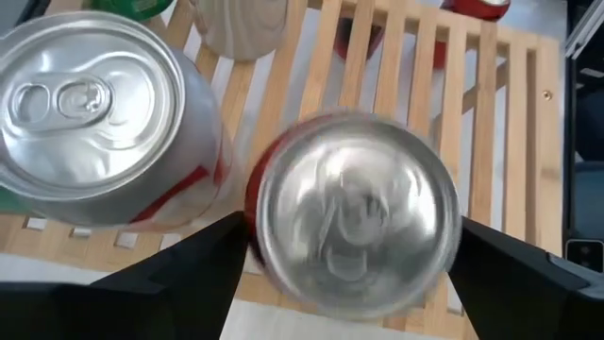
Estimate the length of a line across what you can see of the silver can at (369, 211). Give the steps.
Actual size ≈ 5.6 cm
Edges: (256, 235), (456, 194)
Size in pixels = √((456 − 256)² + (235 − 194)²) = 204 px
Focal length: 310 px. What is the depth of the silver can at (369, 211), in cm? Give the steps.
Distance = focal length × actual size / size in pixels = 310 × 5.6 / 204 = 8.5 cm
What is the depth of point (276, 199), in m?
0.08
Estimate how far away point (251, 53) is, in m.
0.22
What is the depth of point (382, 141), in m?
0.08
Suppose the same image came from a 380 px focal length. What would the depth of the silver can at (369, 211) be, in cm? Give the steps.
Distance = focal length × actual size / size in pixels = 380 × 5.6 / 204 = 10.4 cm
